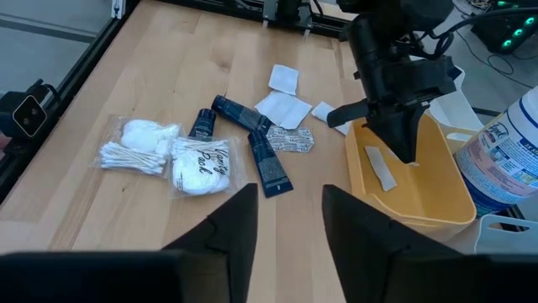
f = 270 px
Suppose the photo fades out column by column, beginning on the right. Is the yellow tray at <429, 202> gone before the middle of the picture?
Yes
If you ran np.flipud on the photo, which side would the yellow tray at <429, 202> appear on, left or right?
Right
